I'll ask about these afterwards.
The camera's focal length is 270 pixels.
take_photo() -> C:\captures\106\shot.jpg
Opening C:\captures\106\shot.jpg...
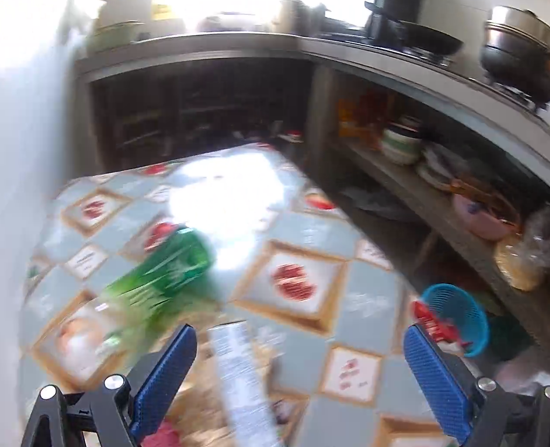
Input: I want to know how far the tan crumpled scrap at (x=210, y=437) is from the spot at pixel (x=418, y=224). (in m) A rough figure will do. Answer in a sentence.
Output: It's about 1.30 m.
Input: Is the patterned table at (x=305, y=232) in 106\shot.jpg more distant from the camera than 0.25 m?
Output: Yep.
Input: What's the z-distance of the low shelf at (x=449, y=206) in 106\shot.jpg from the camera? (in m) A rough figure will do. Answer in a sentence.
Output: The low shelf at (x=449, y=206) in 106\shot.jpg sits about 0.75 m away.
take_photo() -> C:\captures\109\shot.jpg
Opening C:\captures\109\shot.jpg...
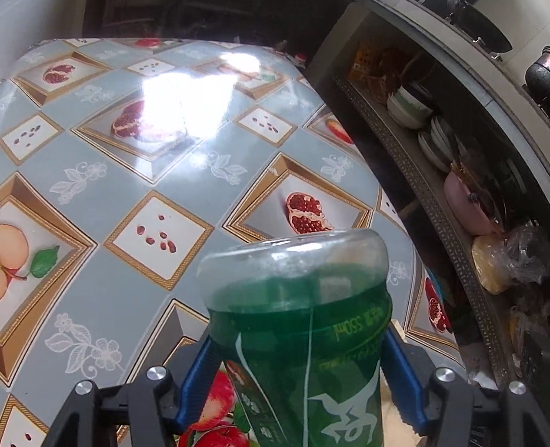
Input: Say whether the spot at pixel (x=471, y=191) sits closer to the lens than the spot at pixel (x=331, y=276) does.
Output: Nope.
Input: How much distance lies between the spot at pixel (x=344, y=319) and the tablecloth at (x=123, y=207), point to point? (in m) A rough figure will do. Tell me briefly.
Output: Somewhere around 0.20 m.
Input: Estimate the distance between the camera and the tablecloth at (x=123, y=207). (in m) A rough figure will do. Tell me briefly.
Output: 0.20 m or so.
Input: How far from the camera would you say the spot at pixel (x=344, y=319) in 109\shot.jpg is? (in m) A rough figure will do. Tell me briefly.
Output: About 0.07 m.
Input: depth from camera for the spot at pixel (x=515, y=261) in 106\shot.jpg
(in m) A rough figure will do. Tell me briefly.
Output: Looks like 0.50 m.
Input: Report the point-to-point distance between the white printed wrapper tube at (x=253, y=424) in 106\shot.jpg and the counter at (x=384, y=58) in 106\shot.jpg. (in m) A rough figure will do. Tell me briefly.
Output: 0.88 m
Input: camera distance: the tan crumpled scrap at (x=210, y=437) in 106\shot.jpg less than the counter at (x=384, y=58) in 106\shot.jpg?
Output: Yep.
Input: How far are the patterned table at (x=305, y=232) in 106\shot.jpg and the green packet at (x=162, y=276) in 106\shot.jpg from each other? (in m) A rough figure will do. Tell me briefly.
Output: About 0.24 m.
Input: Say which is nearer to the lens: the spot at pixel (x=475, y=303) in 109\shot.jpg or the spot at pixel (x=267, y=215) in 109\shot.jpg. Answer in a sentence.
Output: The closer one is the spot at pixel (x=267, y=215) in 109\shot.jpg.
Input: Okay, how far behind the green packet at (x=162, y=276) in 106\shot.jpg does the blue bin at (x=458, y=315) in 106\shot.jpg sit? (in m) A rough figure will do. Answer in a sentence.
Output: The gap is 0.40 m.
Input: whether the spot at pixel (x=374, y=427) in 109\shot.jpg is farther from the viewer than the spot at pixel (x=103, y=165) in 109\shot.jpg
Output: Nope.
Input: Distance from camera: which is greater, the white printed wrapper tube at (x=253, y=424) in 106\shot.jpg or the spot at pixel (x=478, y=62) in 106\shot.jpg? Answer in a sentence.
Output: It would be the spot at pixel (x=478, y=62) in 106\shot.jpg.
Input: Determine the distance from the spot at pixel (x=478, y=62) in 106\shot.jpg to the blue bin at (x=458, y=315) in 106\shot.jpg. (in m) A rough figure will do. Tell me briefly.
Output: Straight line: 1.05 m.
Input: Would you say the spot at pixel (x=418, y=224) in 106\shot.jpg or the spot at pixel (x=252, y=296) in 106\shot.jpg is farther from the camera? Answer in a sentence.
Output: The farther one is the spot at pixel (x=418, y=224) in 106\shot.jpg.
